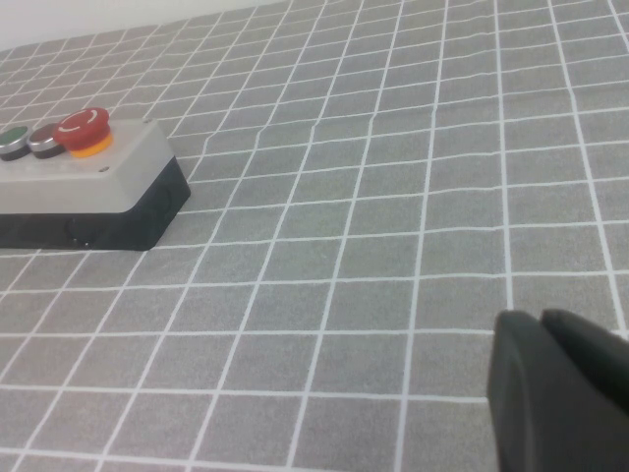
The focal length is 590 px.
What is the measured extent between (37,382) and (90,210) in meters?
0.116

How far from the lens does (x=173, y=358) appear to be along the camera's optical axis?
1.054 ft

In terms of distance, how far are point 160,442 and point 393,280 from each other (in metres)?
0.142

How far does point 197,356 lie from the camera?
0.318 m

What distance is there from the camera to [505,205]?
34.4 cm

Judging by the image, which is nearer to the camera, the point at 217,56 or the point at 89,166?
the point at 89,166

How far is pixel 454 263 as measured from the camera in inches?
12.54

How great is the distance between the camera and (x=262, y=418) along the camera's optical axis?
27.5 cm

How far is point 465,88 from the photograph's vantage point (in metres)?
0.458

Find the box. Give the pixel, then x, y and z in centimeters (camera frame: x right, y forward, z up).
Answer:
(109,177), at (-12.3, 37.2, 4.1)

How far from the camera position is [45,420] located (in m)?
0.312

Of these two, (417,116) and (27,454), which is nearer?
(27,454)

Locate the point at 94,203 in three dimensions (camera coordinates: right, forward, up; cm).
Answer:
(-13.8, 39.0, 2.6)

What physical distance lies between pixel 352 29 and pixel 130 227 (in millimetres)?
337

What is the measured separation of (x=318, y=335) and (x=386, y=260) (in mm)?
62

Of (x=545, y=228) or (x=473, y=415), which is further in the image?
(x=545, y=228)

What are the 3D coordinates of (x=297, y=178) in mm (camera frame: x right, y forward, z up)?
(-7, 424, 46)

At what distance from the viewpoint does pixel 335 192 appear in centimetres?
39.9
